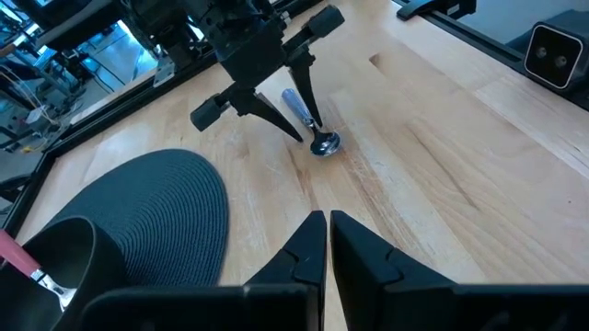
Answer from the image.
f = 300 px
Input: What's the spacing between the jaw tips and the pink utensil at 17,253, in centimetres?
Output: 34.5cm.
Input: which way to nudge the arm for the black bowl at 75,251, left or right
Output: The answer is left.
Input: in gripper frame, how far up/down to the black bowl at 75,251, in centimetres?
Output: Move 12.9cm down.
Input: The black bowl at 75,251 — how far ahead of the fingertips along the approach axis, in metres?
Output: Roughly 0.160m.
